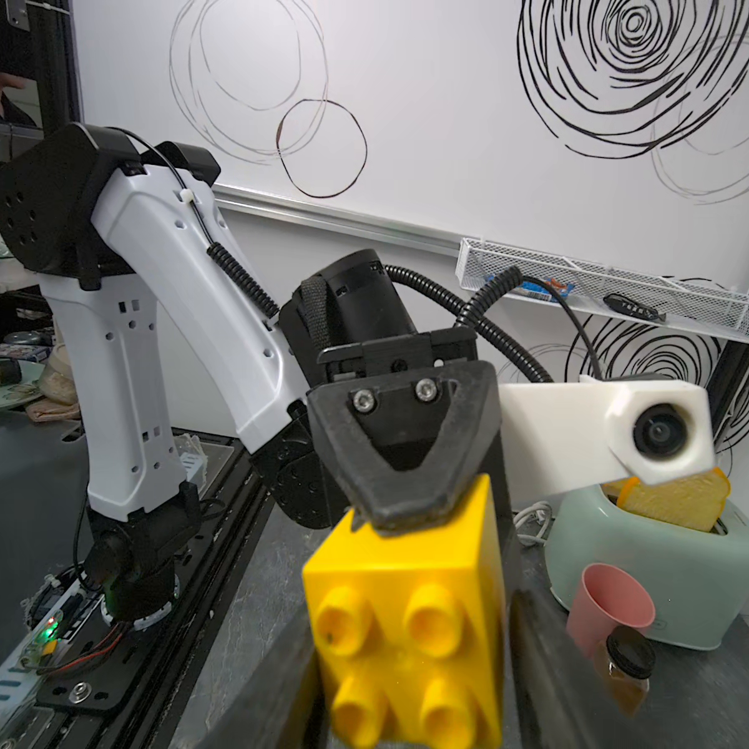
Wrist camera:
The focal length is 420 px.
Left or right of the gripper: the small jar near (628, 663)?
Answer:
For the small jar near (628, 663), it's right.
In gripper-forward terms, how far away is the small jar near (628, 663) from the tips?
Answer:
17.9 centimetres.
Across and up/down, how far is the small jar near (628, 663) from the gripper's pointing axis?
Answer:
The gripper should go 19.4 centimetres to the right and 31.9 centimetres down.
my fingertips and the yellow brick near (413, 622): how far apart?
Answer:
The gap is 3.2 centimetres.
